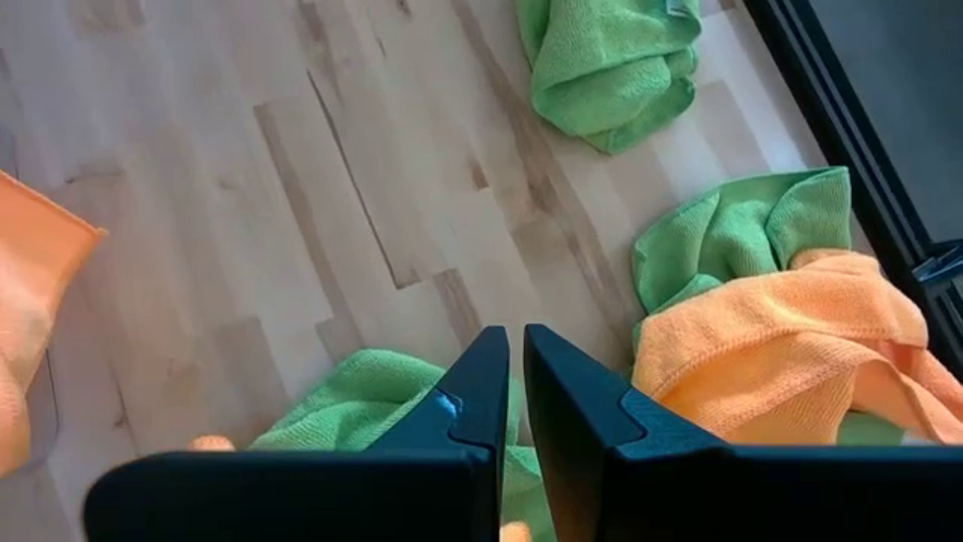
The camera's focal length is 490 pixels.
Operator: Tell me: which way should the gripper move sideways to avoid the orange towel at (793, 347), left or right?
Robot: left
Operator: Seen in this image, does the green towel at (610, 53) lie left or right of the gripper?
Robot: right
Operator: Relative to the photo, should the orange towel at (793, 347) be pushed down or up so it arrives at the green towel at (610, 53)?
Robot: up
